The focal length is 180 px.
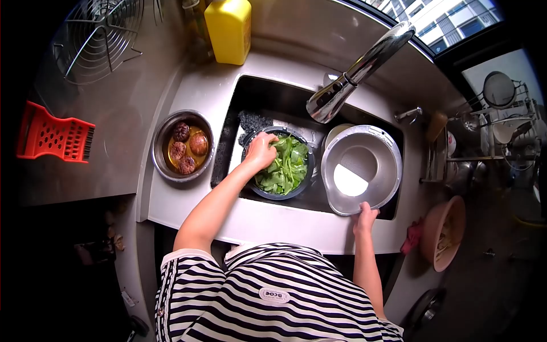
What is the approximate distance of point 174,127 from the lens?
1.244 ft

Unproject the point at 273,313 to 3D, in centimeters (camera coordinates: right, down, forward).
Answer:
(-1.2, 15.5, 15.8)

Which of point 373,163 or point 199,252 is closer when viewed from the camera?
point 199,252

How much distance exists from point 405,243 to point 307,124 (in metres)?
0.658

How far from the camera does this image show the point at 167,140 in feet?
1.256

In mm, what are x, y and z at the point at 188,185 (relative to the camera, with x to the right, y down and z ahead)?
(-250, 18, 411)

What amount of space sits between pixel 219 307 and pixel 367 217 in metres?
0.412

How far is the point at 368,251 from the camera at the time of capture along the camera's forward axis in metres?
0.392

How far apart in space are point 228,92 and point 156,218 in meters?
0.406

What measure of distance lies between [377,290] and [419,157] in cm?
53.3

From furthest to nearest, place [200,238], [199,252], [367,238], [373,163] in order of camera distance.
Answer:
[373,163] → [367,238] → [200,238] → [199,252]

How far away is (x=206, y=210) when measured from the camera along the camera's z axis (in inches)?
12.54

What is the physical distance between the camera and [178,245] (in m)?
0.271

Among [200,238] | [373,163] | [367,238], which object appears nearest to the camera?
[200,238]

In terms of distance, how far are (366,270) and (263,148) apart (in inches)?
15.98

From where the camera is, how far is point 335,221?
0.483m

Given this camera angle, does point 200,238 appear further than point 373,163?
No

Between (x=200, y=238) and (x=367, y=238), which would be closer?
(x=200, y=238)

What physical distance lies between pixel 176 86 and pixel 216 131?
0.204 meters

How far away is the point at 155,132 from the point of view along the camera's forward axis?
346mm

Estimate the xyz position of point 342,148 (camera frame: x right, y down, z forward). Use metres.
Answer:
(0.199, -0.103, 0.564)

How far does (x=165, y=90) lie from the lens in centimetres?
34.3

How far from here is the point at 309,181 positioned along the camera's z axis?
0.582m
